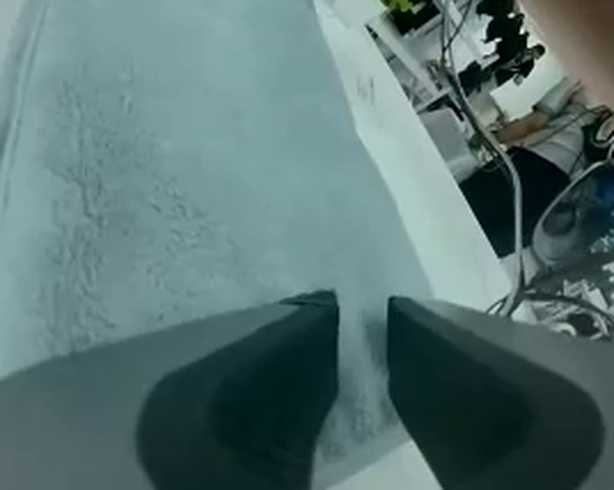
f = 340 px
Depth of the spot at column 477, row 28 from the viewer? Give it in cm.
173.6
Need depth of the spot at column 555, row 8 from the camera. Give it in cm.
17.4
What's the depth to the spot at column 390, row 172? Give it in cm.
31.3
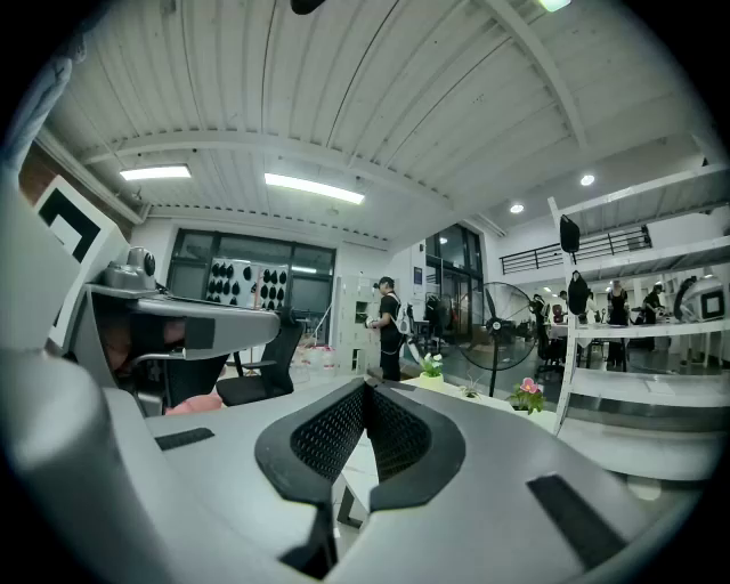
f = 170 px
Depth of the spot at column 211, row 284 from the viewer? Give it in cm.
272.7
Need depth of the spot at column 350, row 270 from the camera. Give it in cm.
365.1
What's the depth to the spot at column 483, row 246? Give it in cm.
612.3
